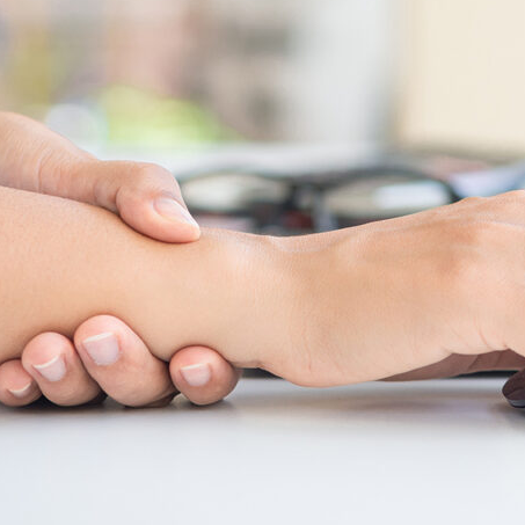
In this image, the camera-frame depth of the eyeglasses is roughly 74.9 centimetres.
